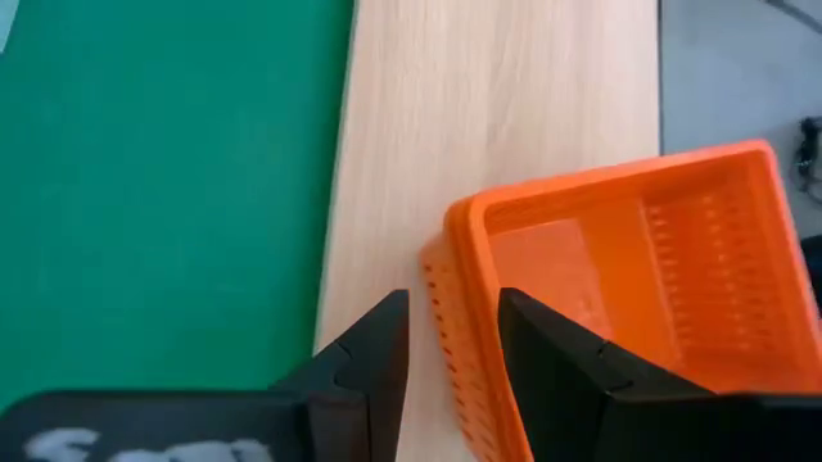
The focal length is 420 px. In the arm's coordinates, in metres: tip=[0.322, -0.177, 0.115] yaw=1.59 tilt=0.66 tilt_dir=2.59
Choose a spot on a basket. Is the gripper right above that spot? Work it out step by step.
Basket: pixel (649, 244)
Going straight down, the gripper lands at: (344, 310)
Error right in the picture ≈ 0.150 m
Error up in the picture ≈ 0.035 m
Picture right, in the arm's axes = (cos(yaw), sin(yaw)) = (cos(1.59), sin(1.59)) = (-0.019, 1.000)
Picture up, in the arm's axes = (-sin(yaw), cos(yaw)) = (-1.000, -0.019)
Move = error right × picture right + error up × picture up = 0.150 × (-0.019, 1.000) + 0.035 × (-1.000, -0.019) = (-0.038, 0.149) m
New position = tip + move = (0.322, -0.177) + (-0.038, 0.149) = (0.284, -0.028) m
Distance to move = √((-0.038)² + 0.149²) = 0.154 m
Lined up (within 0.02 m)? 0.154 ≥ 0.02, so no
